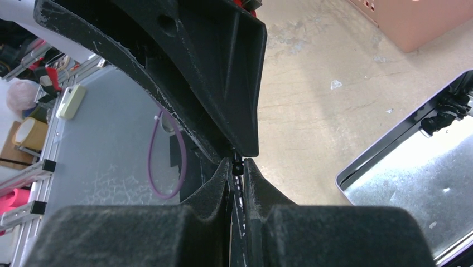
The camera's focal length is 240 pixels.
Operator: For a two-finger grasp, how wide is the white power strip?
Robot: 5.3 cm.
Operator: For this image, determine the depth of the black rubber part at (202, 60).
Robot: 12.0 cm.
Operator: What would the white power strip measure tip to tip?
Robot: 10.7 cm.
